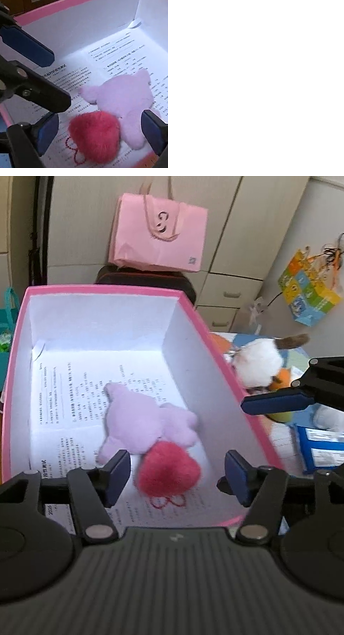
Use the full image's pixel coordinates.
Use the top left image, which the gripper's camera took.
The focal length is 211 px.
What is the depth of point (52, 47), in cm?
30.4
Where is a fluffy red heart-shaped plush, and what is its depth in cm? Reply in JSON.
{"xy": [95, 139], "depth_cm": 21.8}
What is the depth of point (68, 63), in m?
0.332
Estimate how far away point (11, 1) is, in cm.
95.8
